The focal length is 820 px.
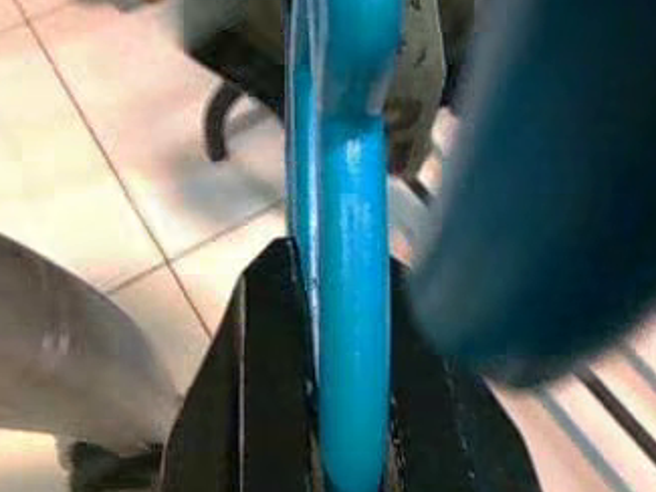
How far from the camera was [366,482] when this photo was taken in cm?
7.3

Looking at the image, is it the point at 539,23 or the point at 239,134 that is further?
the point at 239,134

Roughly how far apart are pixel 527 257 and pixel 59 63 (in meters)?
1.303

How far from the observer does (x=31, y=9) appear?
1.324m

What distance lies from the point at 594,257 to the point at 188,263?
102.4cm

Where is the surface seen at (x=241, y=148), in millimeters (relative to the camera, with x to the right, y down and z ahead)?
(-127, -142, 1178)

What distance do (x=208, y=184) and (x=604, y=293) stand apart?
3.587 feet

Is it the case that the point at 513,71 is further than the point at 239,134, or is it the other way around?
the point at 239,134

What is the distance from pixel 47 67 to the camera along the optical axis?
1261 mm

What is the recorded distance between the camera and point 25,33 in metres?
1.301

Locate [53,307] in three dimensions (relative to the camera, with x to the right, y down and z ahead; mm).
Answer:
(-140, 31, 413)

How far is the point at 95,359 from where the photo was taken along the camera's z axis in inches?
17.47

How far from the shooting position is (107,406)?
472 millimetres

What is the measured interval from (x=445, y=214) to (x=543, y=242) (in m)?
0.015

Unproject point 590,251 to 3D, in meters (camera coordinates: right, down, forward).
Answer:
(0.019, 0.000, 0.063)

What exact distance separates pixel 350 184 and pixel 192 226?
1.056 meters

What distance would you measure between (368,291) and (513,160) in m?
0.016

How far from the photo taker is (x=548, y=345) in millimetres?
75

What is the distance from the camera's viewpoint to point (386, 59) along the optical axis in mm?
64

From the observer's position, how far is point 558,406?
911mm

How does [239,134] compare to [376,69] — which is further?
[239,134]
